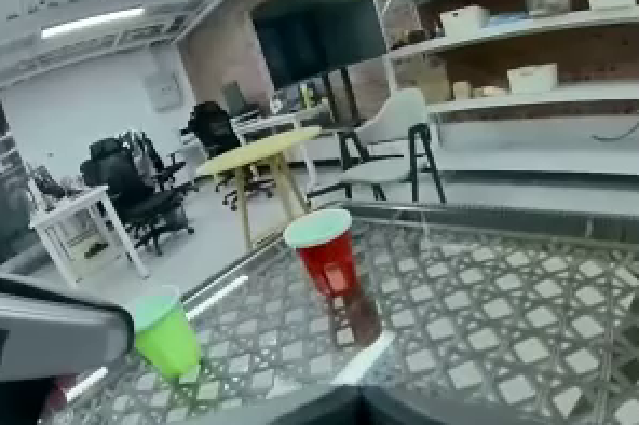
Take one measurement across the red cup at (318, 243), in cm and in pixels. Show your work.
True size ≈ 9.6 cm
Edge pixels: (315, 210), (323, 294)
Size in the image = sqrt((323 - 315)^2 + (294 - 210)^2) = 84 px
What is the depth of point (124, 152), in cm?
278.1
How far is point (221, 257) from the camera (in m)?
2.284
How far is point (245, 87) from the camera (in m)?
4.364
